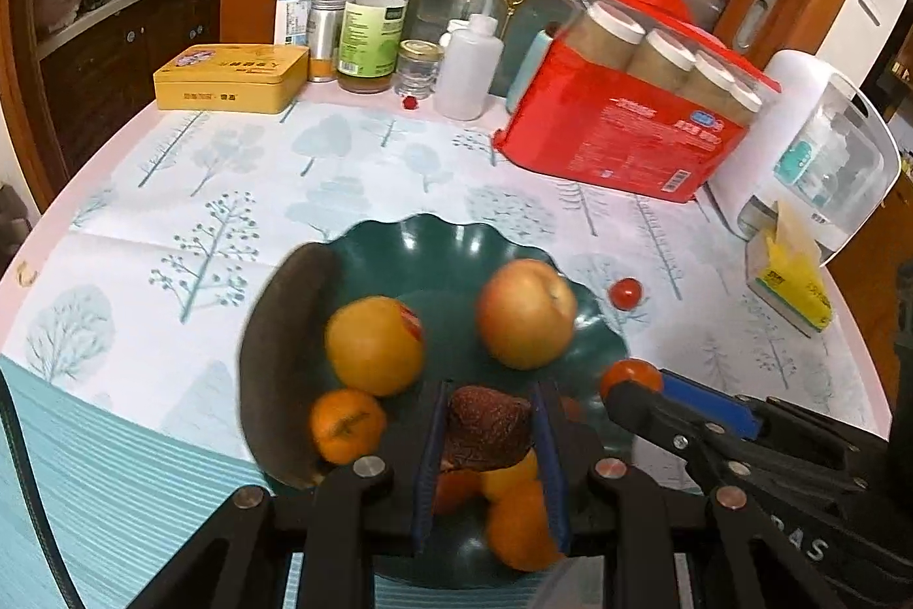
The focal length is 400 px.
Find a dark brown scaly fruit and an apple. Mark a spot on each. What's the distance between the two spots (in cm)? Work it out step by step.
Dark brown scaly fruit: pixel (489, 426), depth ≈ 11.3 cm
Apple: pixel (528, 313), depth ≈ 21.7 cm
Offset across the image ≈ 3.6 cm
Depth offset = 21.7 − 11.3 = 10.4 cm
Distance = √(offset across the image² + depth offset²) = √(3.6² + 10.4²) = 11.0 cm
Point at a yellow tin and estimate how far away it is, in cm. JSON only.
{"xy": [231, 78], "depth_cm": 32.4}
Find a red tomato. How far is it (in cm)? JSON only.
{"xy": [630, 375], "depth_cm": 15.8}
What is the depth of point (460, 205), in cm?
34.9
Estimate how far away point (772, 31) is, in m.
0.404
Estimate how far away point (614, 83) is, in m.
0.316
